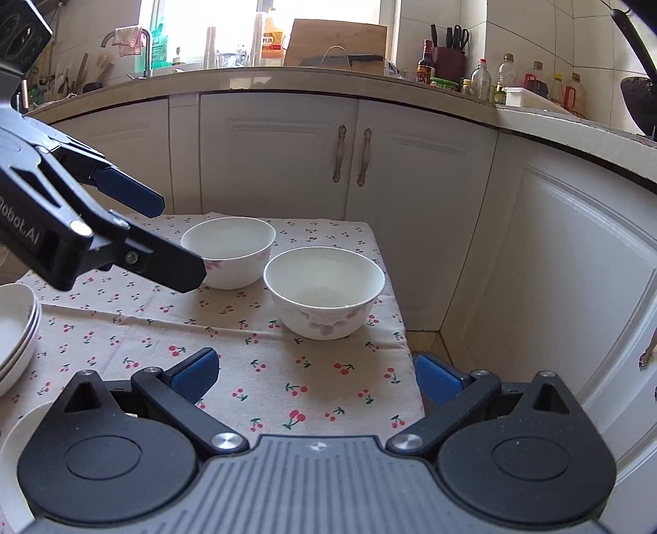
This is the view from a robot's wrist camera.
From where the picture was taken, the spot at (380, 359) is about 266 millimeters away.
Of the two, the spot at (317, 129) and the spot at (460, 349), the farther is the spot at (460, 349).
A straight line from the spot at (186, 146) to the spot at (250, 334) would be 621 millimeters long.
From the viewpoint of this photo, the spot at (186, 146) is 674 millimeters away.
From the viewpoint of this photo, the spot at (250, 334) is 278 millimeters away.
